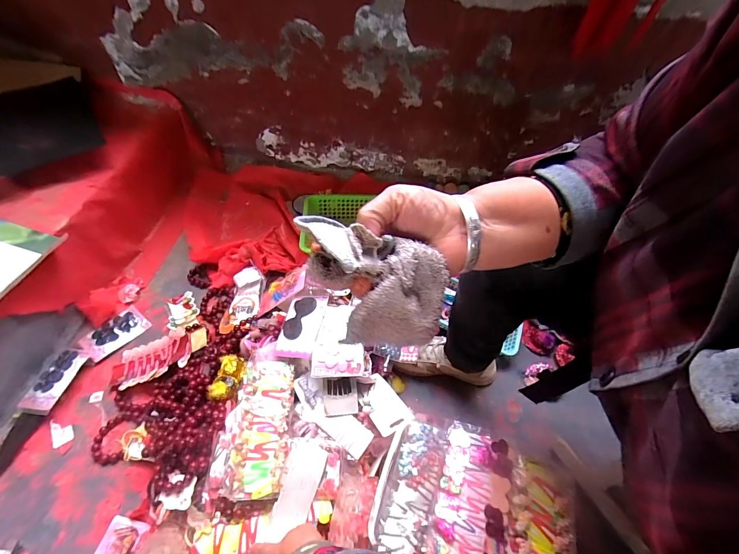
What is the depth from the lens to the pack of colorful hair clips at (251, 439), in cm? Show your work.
Edge pixels: (270, 361), (240, 501)
Actual size across the line of sight ~ 25.2 cm
Size in pixels = sqrt((270 - 240)**2 + (501 - 361)**2) = 143 px
Focal length ~ 330 px
Distance = focal length * actual size / size in pixels = 330 * 25.2 / 143 = 58.2 cm
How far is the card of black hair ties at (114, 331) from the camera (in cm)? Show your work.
Edge pixels: (86, 352), (143, 316)
Actual size across the line of sight ~ 15.6 cm
Size in pixels = sqrt((143 - 86)**2 + (352 - 316)**2) = 67 px
Distance = focal length * actual size / size in pixels = 330 * 15.6 / 67 = 76.8 cm
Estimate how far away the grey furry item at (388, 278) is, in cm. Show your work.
Edge pixels: (308, 278), (450, 278)
Actual size across the line of sight ~ 10.3 cm
Size in pixels = 450 - 308 = 142 px
Distance = focal length * actual size / size in pixels = 330 * 10.3 / 142 = 23.9 cm
